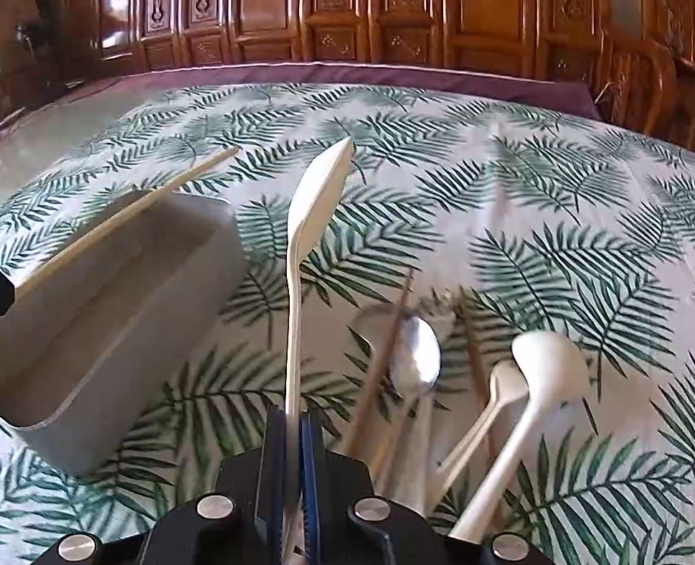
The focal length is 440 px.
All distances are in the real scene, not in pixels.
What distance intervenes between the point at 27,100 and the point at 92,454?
191.7cm

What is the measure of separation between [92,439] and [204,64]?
1.523 m

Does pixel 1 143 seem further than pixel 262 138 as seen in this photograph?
Yes

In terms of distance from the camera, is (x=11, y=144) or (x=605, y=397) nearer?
(x=605, y=397)

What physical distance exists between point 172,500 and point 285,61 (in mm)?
1383

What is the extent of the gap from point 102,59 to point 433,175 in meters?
1.764

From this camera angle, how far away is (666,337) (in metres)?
0.260

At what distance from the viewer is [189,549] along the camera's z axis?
6.2 cm

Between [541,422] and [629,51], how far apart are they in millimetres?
897

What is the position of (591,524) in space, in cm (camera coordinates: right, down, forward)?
(12.8, 11.7, 17.4)

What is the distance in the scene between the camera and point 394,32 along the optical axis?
1.146 meters

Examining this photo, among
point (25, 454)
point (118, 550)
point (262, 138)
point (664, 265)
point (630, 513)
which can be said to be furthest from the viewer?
point (262, 138)

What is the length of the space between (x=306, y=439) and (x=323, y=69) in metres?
1.226

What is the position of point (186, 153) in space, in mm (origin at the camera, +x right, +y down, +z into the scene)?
(-195, -163, 506)

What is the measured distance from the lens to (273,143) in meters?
0.501

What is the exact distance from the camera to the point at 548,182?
0.417 meters

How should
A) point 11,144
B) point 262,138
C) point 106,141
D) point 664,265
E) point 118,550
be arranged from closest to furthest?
point 118,550, point 664,265, point 262,138, point 106,141, point 11,144

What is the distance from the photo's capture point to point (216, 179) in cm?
44.3

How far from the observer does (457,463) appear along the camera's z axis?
19.8cm

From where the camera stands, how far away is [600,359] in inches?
9.89

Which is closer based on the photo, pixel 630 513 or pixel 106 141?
pixel 630 513

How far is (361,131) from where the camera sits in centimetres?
51.6

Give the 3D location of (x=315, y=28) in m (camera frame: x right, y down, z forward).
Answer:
(-0.075, -0.792, 1.212)
